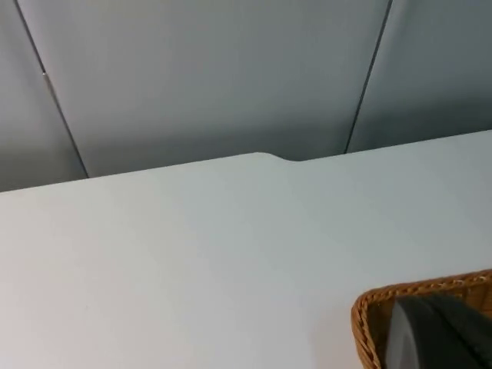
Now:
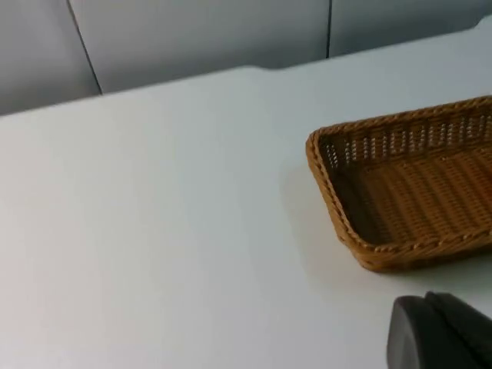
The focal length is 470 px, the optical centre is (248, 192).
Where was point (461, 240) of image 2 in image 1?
out of view
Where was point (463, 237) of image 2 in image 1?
out of view
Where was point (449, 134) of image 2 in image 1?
out of view
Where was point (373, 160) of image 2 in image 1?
hidden
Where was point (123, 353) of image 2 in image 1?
out of view
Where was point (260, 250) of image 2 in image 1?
out of view
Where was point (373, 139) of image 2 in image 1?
hidden
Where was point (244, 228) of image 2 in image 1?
out of view
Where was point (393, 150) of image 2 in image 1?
hidden
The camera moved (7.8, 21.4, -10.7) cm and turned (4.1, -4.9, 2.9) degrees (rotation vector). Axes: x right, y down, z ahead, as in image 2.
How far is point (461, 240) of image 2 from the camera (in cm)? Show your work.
Match in image 1: out of view, so can't triangulate
Depth by eye ~ 44.3 cm
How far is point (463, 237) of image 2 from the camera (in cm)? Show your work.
Match in image 1: out of view, so can't triangulate
Depth by eye ~ 44.4 cm
